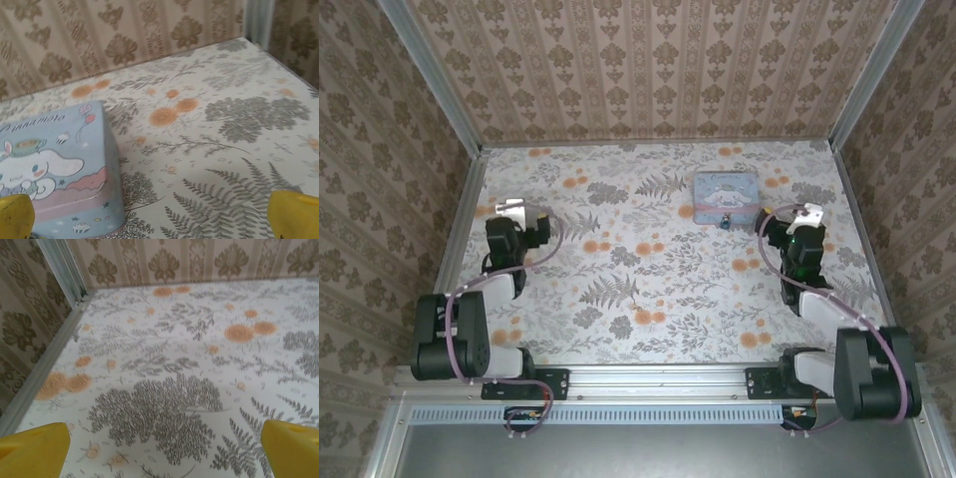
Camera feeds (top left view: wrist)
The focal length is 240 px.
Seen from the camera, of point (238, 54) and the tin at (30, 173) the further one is point (238, 54).
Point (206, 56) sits 46 centimetres from the camera.
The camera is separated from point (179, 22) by 48 centimetres.
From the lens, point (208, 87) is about 38 centimetres away.
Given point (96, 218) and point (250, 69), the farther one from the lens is point (250, 69).
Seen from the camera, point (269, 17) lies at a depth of 47 centimetres.
